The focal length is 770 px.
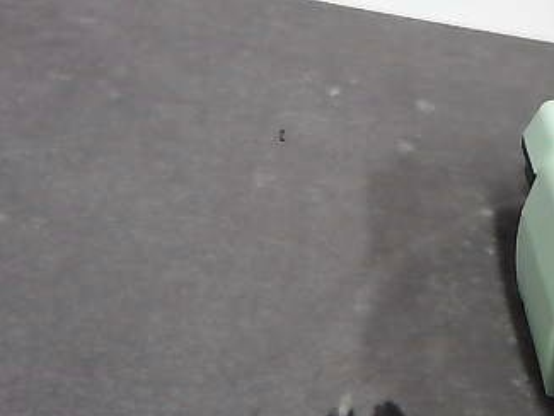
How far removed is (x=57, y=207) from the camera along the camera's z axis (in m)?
0.37

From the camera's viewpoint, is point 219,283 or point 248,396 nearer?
point 248,396

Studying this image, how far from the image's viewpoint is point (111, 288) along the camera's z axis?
323mm

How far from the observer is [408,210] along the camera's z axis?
40.4 centimetres

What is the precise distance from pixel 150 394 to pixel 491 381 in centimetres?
13.1

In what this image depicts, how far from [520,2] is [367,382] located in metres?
0.50

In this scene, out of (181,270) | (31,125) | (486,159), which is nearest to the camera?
(181,270)

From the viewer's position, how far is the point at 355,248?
36.8 cm

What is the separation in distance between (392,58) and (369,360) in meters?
0.35

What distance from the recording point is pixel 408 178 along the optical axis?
43.4 cm

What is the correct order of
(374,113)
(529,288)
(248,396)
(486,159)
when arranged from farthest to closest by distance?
(374,113) → (486,159) → (529,288) → (248,396)

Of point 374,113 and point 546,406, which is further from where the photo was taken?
point 374,113

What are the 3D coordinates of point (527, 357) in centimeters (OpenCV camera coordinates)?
(10.5, 6.2, 31.3)

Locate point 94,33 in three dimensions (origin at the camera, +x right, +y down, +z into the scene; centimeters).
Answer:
(-12.3, -11.9, 55.6)

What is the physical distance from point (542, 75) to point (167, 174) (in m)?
0.35

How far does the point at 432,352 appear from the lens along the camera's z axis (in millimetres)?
309

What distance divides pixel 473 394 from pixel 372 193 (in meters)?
0.15

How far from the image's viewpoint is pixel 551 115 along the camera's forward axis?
0.34 metres

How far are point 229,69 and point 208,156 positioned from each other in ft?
0.41

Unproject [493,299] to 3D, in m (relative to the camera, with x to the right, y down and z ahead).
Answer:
(0.099, 0.042, 0.345)

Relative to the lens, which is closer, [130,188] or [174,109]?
[130,188]

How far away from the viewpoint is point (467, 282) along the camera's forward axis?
1.164ft

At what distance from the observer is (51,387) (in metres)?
0.27
